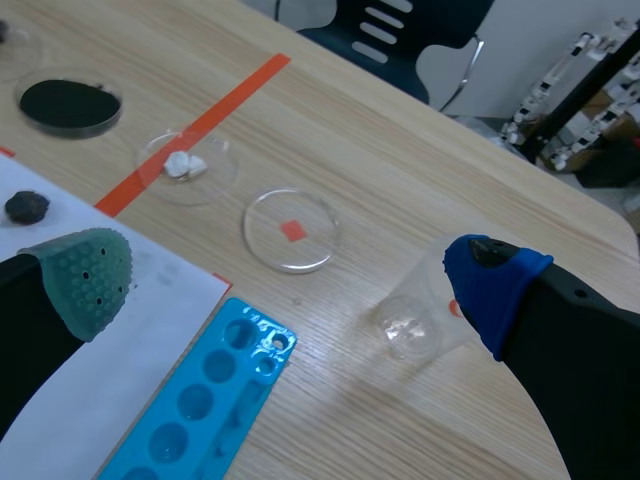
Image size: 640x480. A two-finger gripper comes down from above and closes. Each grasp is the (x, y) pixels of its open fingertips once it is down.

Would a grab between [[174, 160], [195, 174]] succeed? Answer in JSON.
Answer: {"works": false, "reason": "too_narrow"}

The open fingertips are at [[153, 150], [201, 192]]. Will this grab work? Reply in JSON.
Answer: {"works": true}

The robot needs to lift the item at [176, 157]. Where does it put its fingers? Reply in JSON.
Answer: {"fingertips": [[175, 188], [193, 153]]}

